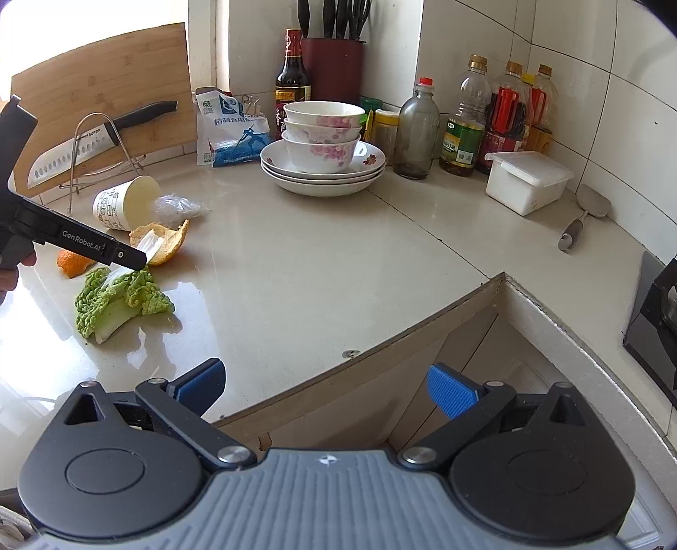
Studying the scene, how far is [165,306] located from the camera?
23.9 centimetres

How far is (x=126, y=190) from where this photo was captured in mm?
290

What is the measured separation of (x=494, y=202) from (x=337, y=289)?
35.3 cm

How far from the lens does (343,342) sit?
24.5cm

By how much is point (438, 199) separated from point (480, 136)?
0.624 feet

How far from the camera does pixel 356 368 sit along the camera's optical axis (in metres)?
0.243

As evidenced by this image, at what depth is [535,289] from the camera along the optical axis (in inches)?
12.06

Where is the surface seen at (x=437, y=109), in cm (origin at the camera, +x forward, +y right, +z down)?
(41.5, 16.9, -28.4)

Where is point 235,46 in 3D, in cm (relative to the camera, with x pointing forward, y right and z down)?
(45.7, -18.4, -47.4)

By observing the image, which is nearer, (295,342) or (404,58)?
(295,342)

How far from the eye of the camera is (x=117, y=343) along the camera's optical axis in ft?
0.731

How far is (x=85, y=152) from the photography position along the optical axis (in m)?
0.360

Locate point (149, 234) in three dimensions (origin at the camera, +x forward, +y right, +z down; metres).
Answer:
(0.298, -0.194, -0.061)

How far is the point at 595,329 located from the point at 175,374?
42.4 cm

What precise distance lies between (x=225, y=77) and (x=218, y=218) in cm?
37.8

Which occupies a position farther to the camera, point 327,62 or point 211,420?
point 327,62

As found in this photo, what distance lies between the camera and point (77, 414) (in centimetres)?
6.1

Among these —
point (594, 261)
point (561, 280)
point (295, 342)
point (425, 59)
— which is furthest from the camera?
point (425, 59)

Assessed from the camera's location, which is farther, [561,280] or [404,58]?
[404,58]

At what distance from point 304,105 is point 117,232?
1.040 feet

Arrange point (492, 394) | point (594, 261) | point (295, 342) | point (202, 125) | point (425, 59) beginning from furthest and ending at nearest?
point (202, 125), point (425, 59), point (594, 261), point (295, 342), point (492, 394)

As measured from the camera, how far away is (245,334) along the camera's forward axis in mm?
243

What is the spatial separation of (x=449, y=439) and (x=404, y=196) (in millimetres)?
421
